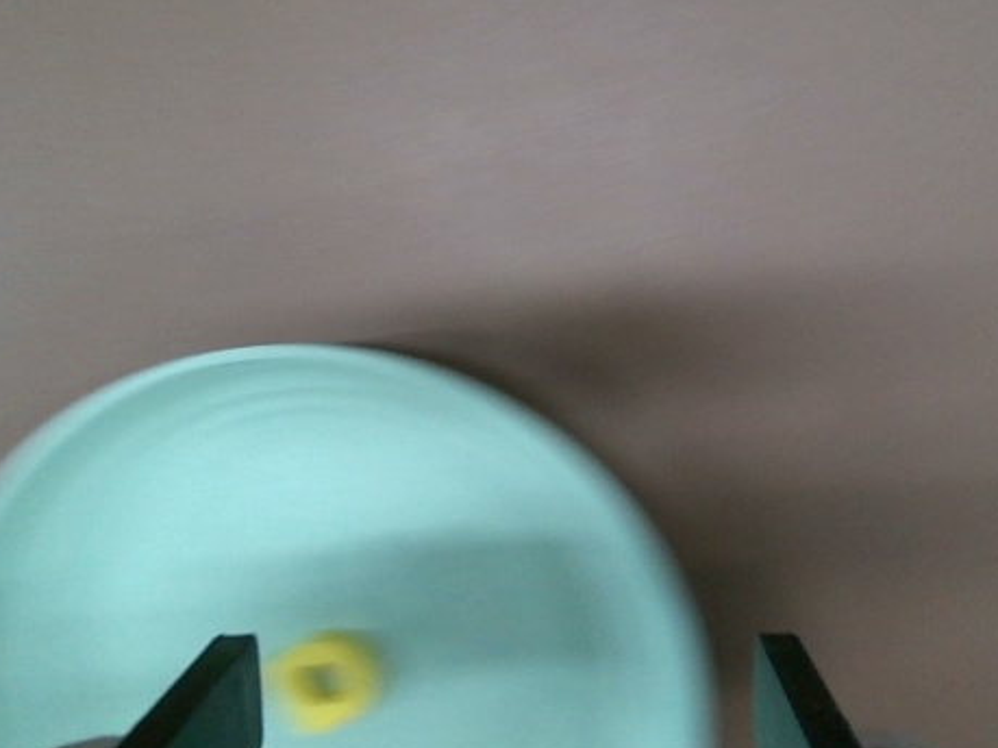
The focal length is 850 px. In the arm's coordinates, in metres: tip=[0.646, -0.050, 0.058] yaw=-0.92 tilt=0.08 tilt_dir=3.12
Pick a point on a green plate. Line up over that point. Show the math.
Green plate: at (125, 520)
Spot straight below the gripper: (533, 545)
Error right in the image ≈ -0.107 m
Error up in the image ≈ 0.006 m
Image right, in the arm's axes = (cos(yaw), sin(yaw)) = (cos(-0.92), sin(-0.92)) = (0.606, -0.796)
Image up, in the arm's axes = (-sin(yaw), cos(yaw)) = (0.796, 0.606)
Move = error right × image right + error up × image up = -0.107 × (0.606, -0.796) + 0.006 × (0.796, 0.606) = (-0.060, 0.089) m
Target = tip + move = (0.646, -0.050) + (-0.060, 0.089) = (0.586, 0.039) m
Length of the move = √((-0.060)² + 0.089²) = 0.107 m
Lined up already (within 0.02 m)? 0.107 ≥ 0.02, so no
